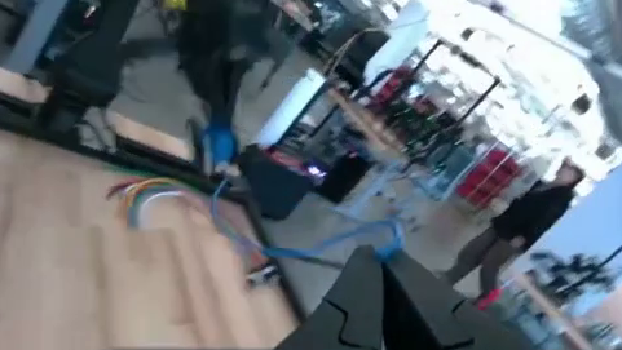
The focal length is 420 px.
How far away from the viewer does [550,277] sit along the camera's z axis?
3156mm

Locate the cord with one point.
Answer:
[397,238]

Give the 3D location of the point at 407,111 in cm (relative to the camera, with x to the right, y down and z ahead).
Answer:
(98.3, -63.8, 415.1)

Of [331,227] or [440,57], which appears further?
[440,57]

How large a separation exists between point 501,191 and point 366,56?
6.789 ft

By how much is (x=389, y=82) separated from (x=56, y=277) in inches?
161.09

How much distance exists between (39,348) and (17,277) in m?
0.09

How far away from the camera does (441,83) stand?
4.13 meters

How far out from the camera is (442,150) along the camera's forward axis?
409.5cm

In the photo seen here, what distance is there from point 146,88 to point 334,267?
197.8cm

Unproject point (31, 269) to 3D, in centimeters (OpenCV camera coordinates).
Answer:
(-31.1, 10.6, 48.2)

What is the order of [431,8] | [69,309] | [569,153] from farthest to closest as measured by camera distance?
1. [431,8]
2. [569,153]
3. [69,309]

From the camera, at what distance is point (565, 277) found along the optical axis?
10.253 feet

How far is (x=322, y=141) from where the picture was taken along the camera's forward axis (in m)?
4.02

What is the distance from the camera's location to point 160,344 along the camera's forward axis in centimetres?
50.4

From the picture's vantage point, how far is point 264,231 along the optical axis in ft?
2.77

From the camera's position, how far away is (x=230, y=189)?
0.90 m

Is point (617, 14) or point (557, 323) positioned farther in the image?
point (617, 14)
